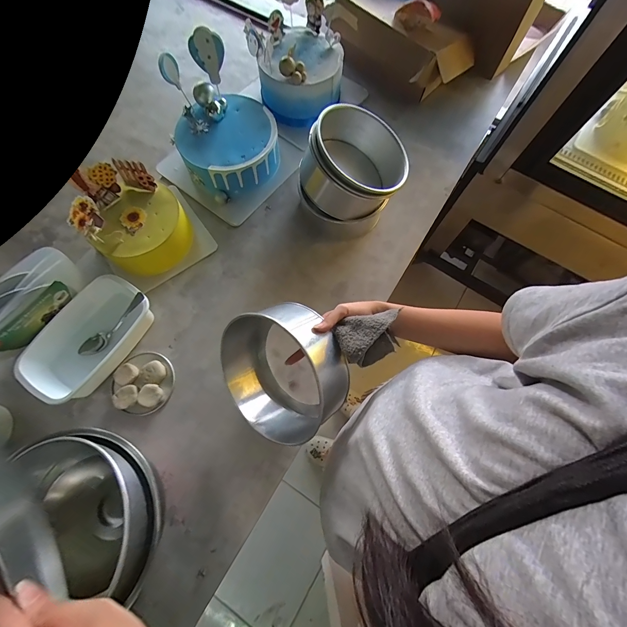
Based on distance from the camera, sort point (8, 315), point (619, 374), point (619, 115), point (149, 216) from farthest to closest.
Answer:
1. point (619, 115)
2. point (149, 216)
3. point (8, 315)
4. point (619, 374)

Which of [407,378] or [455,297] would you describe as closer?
[407,378]

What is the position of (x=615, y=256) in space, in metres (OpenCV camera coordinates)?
(0.828, -0.156, 0.851)

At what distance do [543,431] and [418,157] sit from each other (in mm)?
719

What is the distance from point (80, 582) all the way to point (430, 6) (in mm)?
1261

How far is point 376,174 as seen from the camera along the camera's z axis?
656 mm

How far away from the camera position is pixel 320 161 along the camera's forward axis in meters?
0.522

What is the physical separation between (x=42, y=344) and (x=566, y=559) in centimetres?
75.0

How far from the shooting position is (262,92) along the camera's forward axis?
0.753m

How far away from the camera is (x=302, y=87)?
0.684 meters

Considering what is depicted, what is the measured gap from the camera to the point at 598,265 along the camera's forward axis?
89.9cm

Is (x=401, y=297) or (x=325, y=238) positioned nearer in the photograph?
(x=325, y=238)

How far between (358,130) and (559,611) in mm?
696

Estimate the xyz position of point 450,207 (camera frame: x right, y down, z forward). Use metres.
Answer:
(0.409, -0.316, 0.923)

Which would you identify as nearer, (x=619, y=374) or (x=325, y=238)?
(x=619, y=374)

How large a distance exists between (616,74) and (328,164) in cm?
60.5

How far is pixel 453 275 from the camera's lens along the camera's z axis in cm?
130.6

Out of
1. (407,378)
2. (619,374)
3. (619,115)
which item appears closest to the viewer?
(619,374)

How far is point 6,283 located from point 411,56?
3.120 ft

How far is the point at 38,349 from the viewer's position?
0.563 meters

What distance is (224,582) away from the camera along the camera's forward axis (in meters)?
1.032

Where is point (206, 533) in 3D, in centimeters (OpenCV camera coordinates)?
(-17.2, 35.5, 50.0)

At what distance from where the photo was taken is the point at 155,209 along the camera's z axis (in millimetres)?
601
